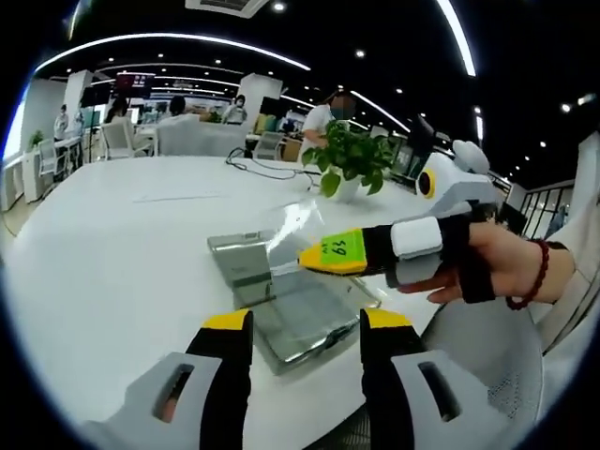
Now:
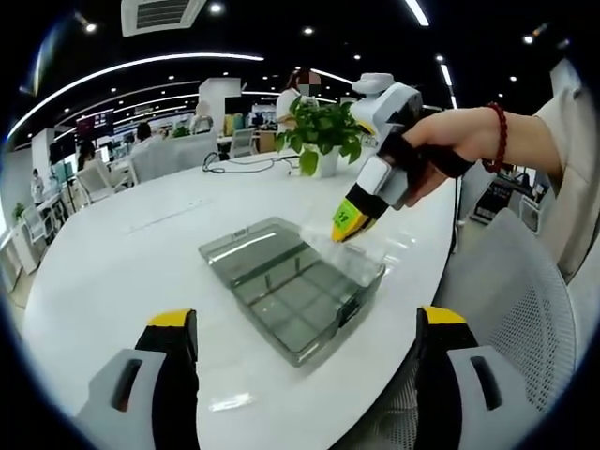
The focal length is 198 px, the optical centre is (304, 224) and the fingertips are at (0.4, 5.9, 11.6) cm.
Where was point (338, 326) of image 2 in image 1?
[325, 347]
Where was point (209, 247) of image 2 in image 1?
[218, 240]
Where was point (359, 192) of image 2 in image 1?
[380, 239]
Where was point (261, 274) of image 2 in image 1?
[263, 281]
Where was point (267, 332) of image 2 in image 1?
[259, 335]
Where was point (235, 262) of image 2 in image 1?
[241, 263]
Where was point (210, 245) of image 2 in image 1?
[219, 239]
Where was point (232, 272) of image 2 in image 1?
[236, 271]
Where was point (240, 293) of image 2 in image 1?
[240, 294]
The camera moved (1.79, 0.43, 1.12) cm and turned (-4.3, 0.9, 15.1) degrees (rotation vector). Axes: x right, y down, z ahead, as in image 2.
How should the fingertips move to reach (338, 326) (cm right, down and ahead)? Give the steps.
Match in image 1: (325, 347)
Lens distortion: too large to triangulate
Depth by eye ~ 18.4 cm
Right of the camera ~ 3.6 cm
Down from the camera ~ 10.6 cm
From the fingertips = (right, down, depth) - fingertips = (3.6, 10.6, 18.4) - (0.4, 5.9, 11.6) = (3.2, 4.7, 6.8) cm
Between the fingers? no
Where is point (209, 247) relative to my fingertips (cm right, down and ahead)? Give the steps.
Match in image 1: (218, 240)
Lens distortion: too large to triangulate
Depth by eye ~ 28.8 cm
Right of the camera ~ -15.2 cm
Down from the camera ~ 3.6 cm
From the fingertips = (right, down, depth) - fingertips = (-15.2, 3.6, 28.8) - (0.4, 5.9, 11.6) = (-15.6, -2.3, 17.2) cm
Between the fingers? no
